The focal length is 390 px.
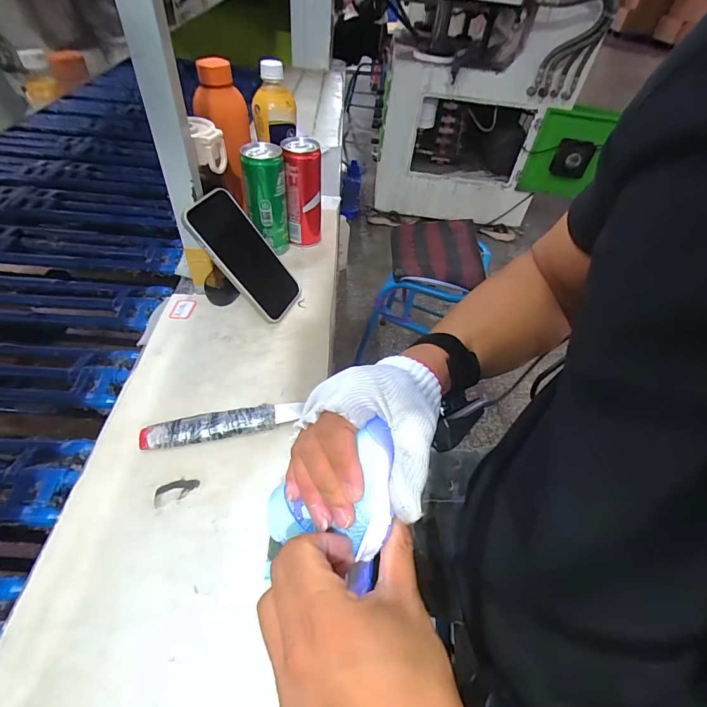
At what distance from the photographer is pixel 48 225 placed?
2.304 feet

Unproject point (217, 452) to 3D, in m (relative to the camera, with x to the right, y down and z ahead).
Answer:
(-0.132, 0.096, 0.375)

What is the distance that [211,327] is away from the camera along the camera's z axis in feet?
1.581

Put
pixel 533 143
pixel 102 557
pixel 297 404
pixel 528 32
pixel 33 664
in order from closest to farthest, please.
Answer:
pixel 33 664, pixel 102 557, pixel 297 404, pixel 528 32, pixel 533 143

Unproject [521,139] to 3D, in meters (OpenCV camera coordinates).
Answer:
(0.804, -1.026, 1.850)

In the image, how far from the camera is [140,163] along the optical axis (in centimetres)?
89.2

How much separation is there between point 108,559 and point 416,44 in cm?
203.6

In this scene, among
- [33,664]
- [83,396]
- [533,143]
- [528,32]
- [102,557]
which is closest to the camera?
[33,664]

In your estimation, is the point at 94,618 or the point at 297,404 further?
the point at 297,404

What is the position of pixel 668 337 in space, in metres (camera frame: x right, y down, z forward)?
(0.150, -0.007, 0.183)

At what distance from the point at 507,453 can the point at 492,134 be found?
1.891 m

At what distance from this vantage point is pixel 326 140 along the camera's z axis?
0.990 m

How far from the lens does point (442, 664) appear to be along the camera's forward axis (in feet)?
0.669

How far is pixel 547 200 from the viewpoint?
1.888 metres

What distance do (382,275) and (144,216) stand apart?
3.649ft

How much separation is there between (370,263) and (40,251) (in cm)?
124.9

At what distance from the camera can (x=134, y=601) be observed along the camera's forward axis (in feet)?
0.944

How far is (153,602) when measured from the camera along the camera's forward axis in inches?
11.40

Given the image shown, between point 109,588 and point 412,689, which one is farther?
point 109,588

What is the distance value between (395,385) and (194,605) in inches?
8.90

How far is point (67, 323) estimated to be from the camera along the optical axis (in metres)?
0.563

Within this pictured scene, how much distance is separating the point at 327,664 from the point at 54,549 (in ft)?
0.857

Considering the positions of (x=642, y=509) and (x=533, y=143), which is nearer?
(x=642, y=509)
